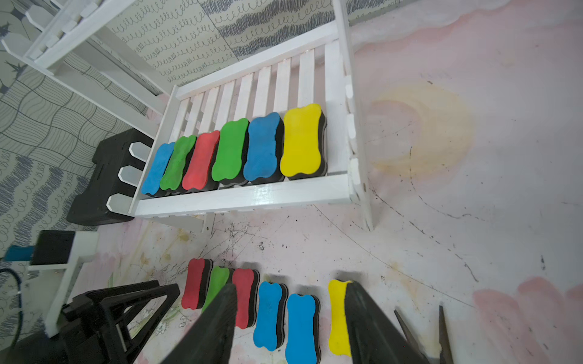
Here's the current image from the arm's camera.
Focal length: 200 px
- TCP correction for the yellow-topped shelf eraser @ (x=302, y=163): Right: 1 centimeter, then up: 2 centimeters.
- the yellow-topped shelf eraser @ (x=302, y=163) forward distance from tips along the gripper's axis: 10 centimeters.
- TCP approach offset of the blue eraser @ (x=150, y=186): 16 centimeters.
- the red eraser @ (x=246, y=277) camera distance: 30 centimeters.
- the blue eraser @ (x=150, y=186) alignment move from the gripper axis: Move the gripper 18 centimeters left and 4 centimeters down.
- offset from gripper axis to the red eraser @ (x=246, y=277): In gripper coordinates, pointing the fingers straight at the red eraser @ (x=246, y=277) calls for a shift of 6 centimeters left and 17 centimeters down.
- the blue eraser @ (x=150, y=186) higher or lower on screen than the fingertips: Higher.
